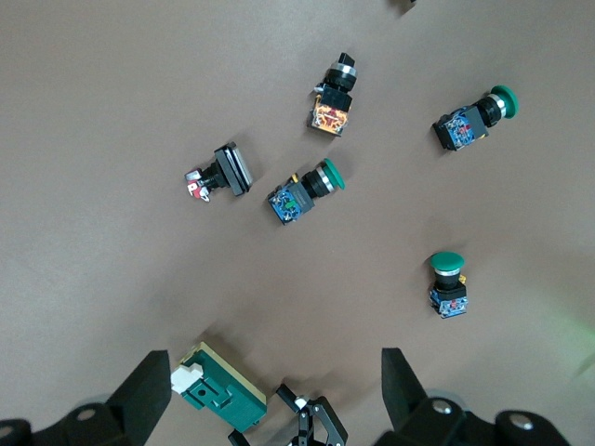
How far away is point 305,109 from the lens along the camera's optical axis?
1.253ft

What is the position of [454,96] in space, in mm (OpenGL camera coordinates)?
(171, 142, -395)

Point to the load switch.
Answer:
(218, 391)

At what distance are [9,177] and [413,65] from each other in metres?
0.44

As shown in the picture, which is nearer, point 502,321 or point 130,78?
point 130,78

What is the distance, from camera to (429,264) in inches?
18.02

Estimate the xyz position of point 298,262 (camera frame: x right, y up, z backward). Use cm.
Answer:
(-0.1, -4.6, -43.8)

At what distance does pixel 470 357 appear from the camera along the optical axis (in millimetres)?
513

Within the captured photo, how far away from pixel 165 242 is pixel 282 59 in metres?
0.24

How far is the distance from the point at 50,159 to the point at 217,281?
0.22m

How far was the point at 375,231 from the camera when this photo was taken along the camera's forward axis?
43.6 cm

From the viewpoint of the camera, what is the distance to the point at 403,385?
0.12 m

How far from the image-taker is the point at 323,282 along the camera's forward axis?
45.0 cm

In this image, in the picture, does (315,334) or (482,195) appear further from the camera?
(315,334)

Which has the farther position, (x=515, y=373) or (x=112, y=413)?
(x=515, y=373)

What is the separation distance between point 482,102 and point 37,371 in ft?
2.00

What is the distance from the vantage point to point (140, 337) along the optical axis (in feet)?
1.46

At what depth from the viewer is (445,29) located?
0.37 m
